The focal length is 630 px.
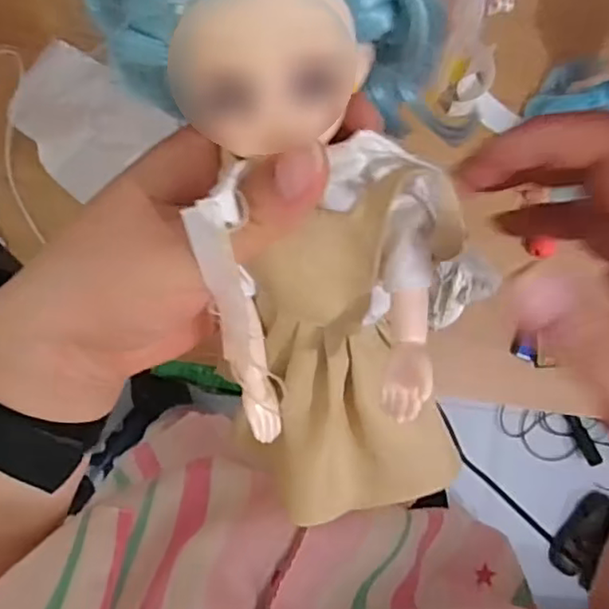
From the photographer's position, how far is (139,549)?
0.261 meters

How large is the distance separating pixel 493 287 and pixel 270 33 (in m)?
0.579

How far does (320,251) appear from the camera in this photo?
8.28 inches

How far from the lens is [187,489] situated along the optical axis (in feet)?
0.989

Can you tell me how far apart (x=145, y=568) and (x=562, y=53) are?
81.9cm

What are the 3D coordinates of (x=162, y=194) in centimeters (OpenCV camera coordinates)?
(-4.5, -3.4, 19.8)

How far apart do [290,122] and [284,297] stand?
2.54 inches

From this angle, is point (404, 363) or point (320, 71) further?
point (404, 363)

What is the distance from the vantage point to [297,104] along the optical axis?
18.0 centimetres

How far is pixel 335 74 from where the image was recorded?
17.9 centimetres

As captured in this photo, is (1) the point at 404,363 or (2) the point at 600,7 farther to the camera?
(2) the point at 600,7

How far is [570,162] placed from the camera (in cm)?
20.9

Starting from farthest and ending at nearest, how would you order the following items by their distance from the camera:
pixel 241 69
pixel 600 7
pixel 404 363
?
pixel 600 7 → pixel 404 363 → pixel 241 69

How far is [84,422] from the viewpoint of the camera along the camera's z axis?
0.819 ft

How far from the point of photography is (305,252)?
0.694 feet

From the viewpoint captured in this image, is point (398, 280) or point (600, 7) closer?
point (398, 280)

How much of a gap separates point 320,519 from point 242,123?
16.0cm

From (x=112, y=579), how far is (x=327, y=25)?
21.5cm

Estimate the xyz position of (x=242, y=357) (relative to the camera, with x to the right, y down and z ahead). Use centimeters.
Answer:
(-2.3, 1.9, 22.4)

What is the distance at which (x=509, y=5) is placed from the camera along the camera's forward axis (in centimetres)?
70.2

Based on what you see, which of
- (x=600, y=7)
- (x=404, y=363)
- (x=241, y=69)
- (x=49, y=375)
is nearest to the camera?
(x=241, y=69)

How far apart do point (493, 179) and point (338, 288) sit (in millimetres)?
71

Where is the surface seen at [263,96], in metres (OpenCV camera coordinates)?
(-0.012, -0.057, 0.177)
